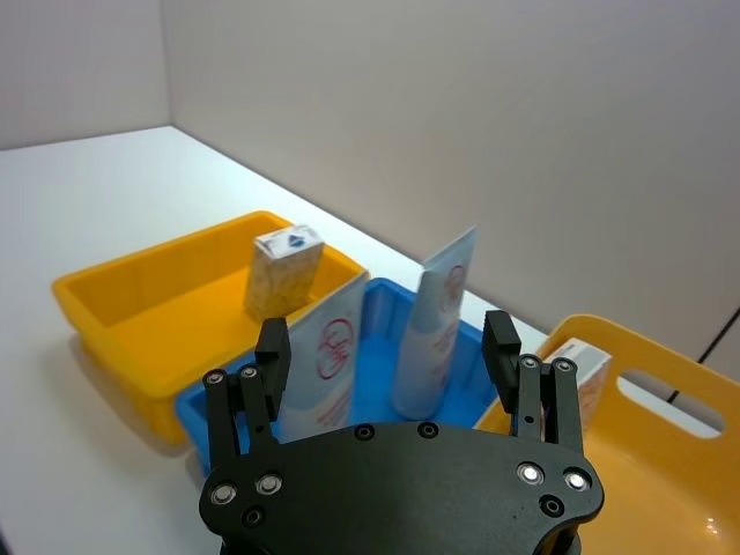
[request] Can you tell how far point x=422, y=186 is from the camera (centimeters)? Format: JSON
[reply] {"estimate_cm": 54.9}
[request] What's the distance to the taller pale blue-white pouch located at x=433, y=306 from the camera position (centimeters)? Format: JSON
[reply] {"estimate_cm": 31.3}
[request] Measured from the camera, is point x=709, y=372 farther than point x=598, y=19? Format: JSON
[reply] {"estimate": false}
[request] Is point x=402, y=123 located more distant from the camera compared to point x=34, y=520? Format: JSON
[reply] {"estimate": true}
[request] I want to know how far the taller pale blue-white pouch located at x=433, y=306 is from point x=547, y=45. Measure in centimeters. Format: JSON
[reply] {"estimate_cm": 26.0}
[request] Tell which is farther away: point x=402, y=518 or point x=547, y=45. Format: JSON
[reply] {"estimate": "point x=547, y=45"}
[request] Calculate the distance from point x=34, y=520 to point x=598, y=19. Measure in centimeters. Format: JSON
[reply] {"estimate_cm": 54.9}
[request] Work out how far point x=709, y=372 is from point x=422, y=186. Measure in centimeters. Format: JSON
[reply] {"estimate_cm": 34.1}
